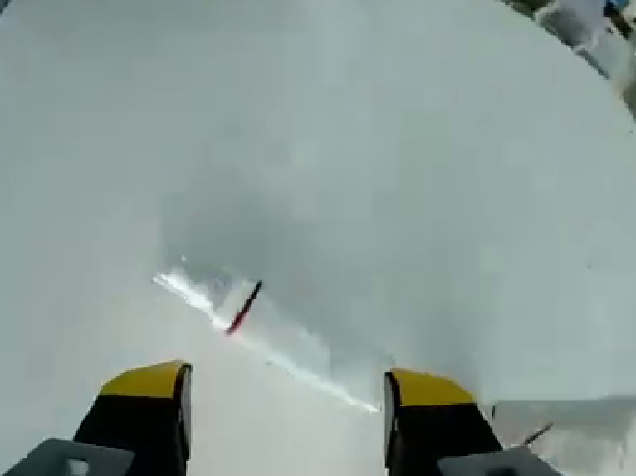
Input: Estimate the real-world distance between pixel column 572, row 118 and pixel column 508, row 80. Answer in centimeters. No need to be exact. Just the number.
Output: 14
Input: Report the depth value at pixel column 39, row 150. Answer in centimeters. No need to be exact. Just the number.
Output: 15
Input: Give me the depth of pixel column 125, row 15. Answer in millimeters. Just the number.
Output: 195
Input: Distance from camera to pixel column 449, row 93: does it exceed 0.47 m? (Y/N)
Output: N
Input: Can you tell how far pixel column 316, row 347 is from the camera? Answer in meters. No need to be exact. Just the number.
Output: 0.14
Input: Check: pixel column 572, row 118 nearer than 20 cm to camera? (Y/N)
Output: N
